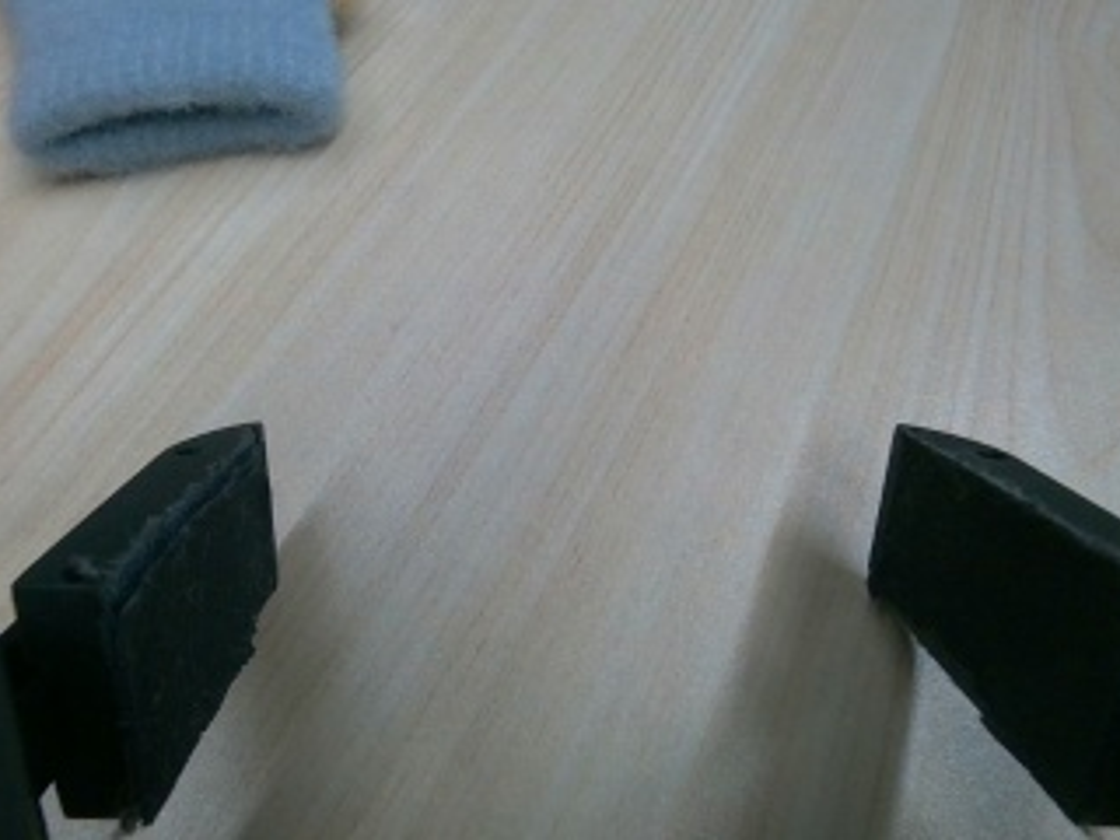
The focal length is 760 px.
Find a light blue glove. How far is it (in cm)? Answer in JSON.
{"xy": [159, 82], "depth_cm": 12.5}
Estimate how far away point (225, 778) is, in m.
0.092
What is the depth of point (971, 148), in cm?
14.2
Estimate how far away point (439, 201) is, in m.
0.135
